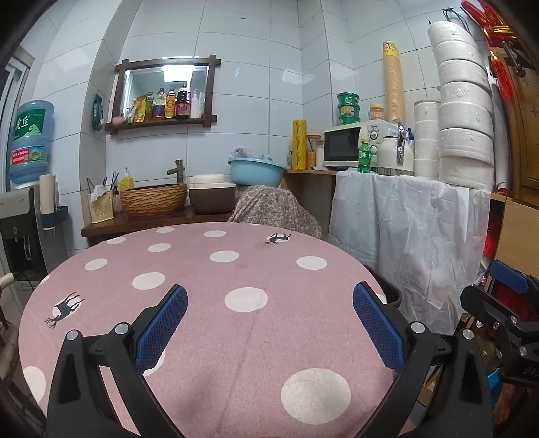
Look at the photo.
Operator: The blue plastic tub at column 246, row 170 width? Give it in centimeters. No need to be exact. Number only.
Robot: 14
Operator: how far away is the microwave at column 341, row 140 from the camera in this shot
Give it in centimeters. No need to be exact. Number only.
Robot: 105
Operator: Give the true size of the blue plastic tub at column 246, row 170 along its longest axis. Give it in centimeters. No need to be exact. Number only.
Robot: 30
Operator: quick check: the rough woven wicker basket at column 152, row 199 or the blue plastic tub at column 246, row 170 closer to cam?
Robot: rough woven wicker basket
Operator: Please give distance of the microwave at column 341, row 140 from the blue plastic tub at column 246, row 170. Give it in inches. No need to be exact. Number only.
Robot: 22
